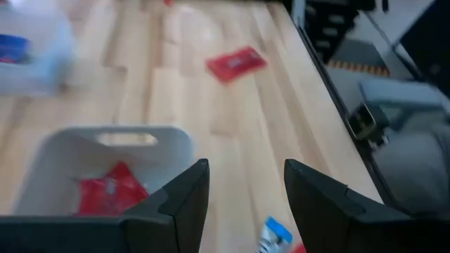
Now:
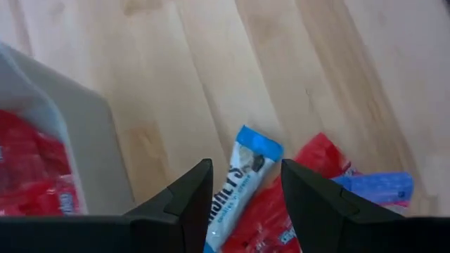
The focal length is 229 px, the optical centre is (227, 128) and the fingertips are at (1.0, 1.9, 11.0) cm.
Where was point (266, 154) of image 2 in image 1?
[283, 236]
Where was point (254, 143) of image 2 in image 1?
[277, 230]
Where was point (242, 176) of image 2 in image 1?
[271, 246]
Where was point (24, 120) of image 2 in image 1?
[131, 173]
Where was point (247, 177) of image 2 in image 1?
[274, 248]
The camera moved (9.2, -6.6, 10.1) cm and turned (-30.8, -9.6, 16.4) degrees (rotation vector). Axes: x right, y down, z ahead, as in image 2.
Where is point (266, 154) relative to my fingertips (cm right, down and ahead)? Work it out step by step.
In image 1: (283, 236)
Lens distortion: small
With the camera's turn undone = (283, 236) rotated by (30.8, 9.6, -16.4) degrees = (331, 84)
Disparity in y = 84 - 154 = -70 px
Pixels from centre = 84 - 128 = -44 px
Depth = (focal length × move down - pixels from centre × move ahead) / disparity = (229 × (-6.6) - (-44) × 10.1) / (-70) = (-1511.4 - (-444.4)) / (-70) = -1067 / (-70) = 15.2 cm
Right of the camera = (x - centre x) × depth / focal length = (266 - 227) × 15.2 / 229 = 2.6 cm
Down from the camera = (y - centre y) × depth / focal length = (154 - 128) × 15.2 / 229 = 1.7 cm
Offset = (right, down, depth) - fingertips = (2.6, 1.7, 15.2) - (1.0, 1.9, 11.0) = (1.6, -0.2, 4.2) cm
Between the fingers? no
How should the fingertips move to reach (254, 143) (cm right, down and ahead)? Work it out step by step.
In image 1: (277, 230)
Lens distortion: small
With the camera's turn undone = (277, 230) rotated by (30.8, 9.6, -16.4) degrees = (324, 81)
Disparity in x = 324 - 254 = 70 px
Pixels from centre = 324 - 227 = 97 px
Depth = (focal length × move right - pixels from centre × move ahead) / disparity = (229 × 9.2 - 97 × 10.1) / 70 = (2106.8 - 979.7) / 70 = 1127.1 / 70 = 16.1 cm
Right of the camera = (x - centre x) × depth / focal length = (254 - 227) × 16.1 / 229 = 1.9 cm
Down from the camera = (y - centre y) × depth / focal length = (143 - 128) × 16.1 / 229 = 1.1 cm
Offset = (right, down, depth) - fingertips = (1.9, 1.1, 16.1) - (1.0, 1.9, 11.0) = (0.9, -0.8, 5.1) cm
Between the fingers? no
